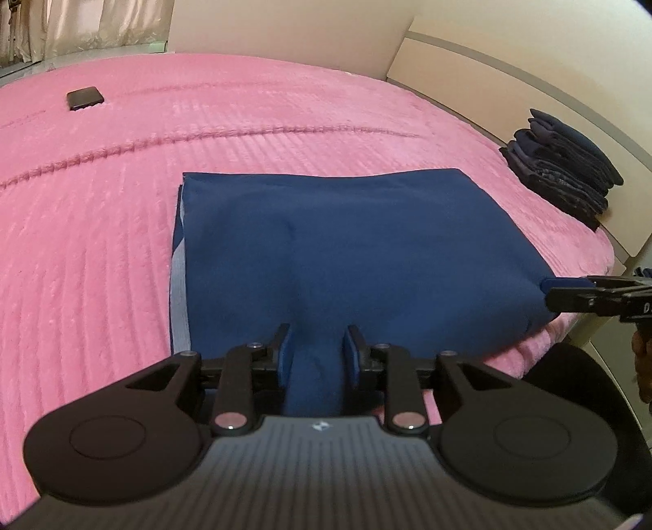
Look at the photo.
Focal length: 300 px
Q: How far is the blue garment seen at (326, 245) from me, looking through this camera? (in centimeters) Format: JSON
A: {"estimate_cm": 20.6}
Q: quick q: the pink bed seen at (82, 245) farther from cam than the point at (100, 190)? Format: JSON
A: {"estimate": false}
Q: Of the point at (262, 376) and the point at (309, 47), which has the smaller depth? Format: JSON
A: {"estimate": "point at (262, 376)"}
